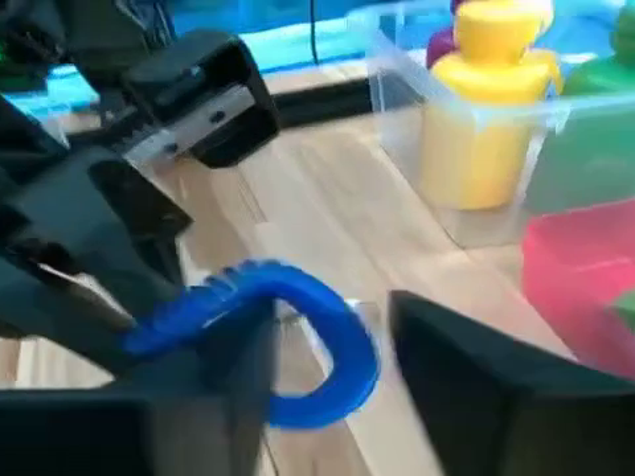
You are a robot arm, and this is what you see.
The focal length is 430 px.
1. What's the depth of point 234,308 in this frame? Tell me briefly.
9 centimetres or so.
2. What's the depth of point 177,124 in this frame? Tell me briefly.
13 centimetres or so.
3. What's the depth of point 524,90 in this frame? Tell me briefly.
29 centimetres or so.
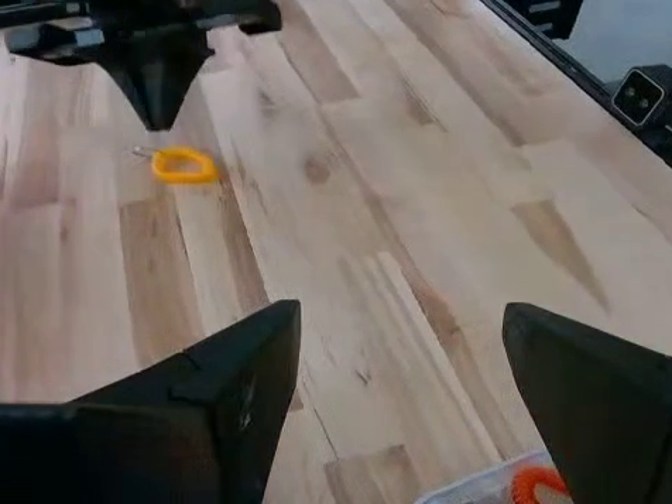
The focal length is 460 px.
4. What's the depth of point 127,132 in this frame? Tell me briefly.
43 centimetres or so.
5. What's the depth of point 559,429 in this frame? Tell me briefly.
8 centimetres or so.
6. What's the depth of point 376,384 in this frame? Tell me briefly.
27 centimetres or so.
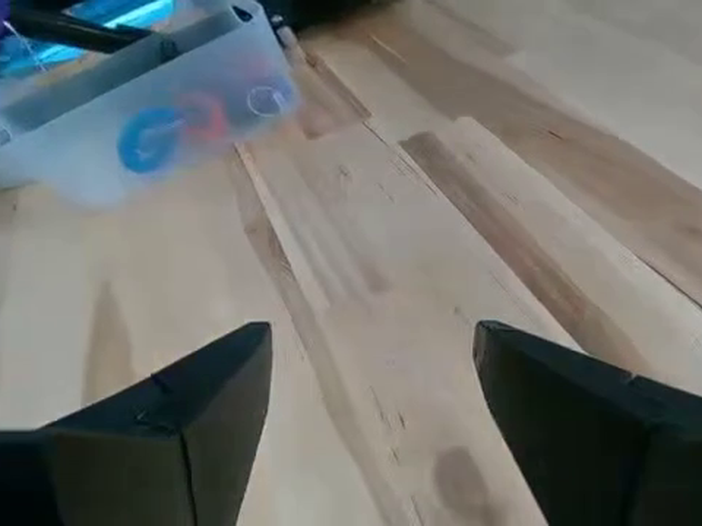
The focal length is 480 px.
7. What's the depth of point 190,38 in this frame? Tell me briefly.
32 centimetres or so.
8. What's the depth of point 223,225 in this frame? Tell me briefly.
29 centimetres or so.
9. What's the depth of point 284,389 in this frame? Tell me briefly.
22 centimetres or so.
